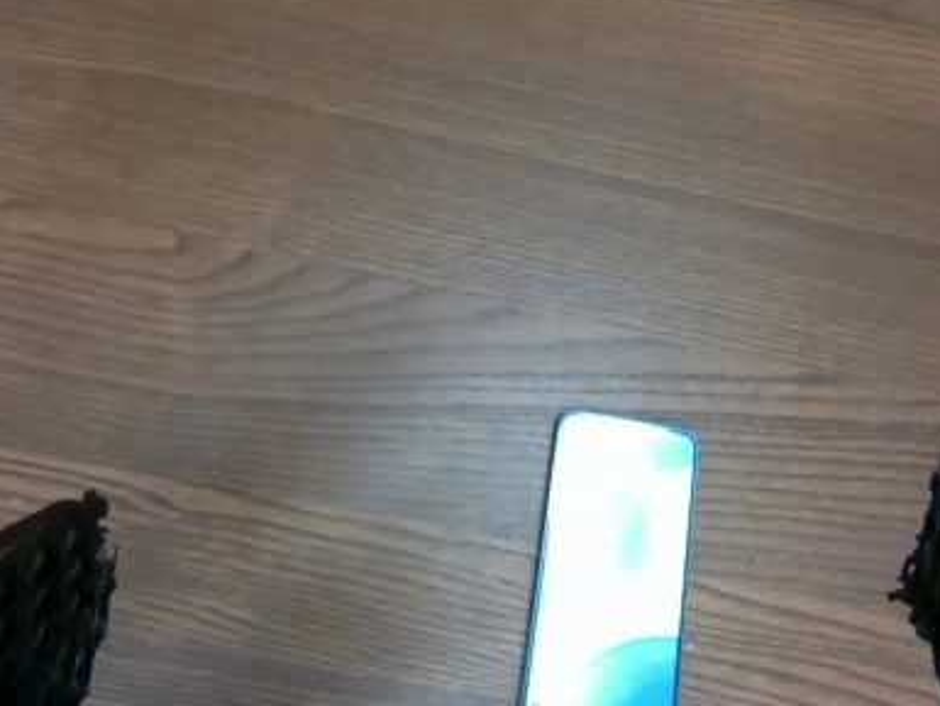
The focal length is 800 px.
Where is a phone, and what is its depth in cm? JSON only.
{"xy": [601, 660], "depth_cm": 38.4}
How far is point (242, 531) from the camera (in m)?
0.383
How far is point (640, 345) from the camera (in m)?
0.441
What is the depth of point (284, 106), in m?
0.453
